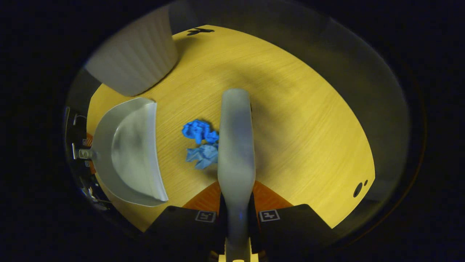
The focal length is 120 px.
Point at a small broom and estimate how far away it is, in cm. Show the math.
Pixel: (235, 145)
Edge pixels: (217, 175), (255, 175)
Span in the image = 255 - 217 = 38 px
Physical span ≈ 3.7 cm
Depth = focal length × physical span / span in the image = 120 × 3.7 / 38 = 11.7 cm
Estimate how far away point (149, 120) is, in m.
0.168
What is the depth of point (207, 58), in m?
0.198
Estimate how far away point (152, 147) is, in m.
0.157
